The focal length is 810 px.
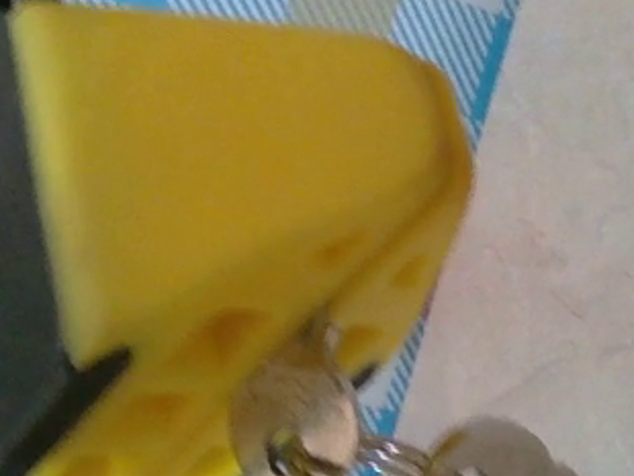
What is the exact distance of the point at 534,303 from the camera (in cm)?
49.6

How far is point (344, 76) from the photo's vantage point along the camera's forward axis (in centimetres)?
7.5

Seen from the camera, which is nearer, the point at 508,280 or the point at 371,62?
the point at 371,62

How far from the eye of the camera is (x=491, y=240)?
0.570 metres

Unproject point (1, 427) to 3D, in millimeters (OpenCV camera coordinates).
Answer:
(-28, 17, 70)

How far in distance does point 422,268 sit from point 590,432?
0.365 metres

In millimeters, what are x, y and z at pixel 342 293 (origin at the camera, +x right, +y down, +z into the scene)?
(3, 6, 81)

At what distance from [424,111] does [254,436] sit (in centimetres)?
3.9

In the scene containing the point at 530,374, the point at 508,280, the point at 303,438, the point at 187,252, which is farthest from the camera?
the point at 508,280

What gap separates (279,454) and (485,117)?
57.0cm

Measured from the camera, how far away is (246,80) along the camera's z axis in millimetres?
73

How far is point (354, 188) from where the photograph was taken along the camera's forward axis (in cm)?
7.2

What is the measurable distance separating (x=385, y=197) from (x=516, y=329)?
45.7 cm

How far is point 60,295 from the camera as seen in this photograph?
67 millimetres

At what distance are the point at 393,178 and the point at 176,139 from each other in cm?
1.9

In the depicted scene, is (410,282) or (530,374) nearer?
(410,282)

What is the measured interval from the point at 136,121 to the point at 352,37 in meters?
0.022

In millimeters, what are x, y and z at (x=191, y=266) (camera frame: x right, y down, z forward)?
(-10, 2, 67)

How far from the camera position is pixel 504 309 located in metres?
0.529

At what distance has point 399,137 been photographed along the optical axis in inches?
2.92

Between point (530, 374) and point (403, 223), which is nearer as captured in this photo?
point (403, 223)

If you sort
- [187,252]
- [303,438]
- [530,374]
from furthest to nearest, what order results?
[530,374] → [303,438] → [187,252]

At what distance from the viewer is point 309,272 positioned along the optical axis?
0.073 metres
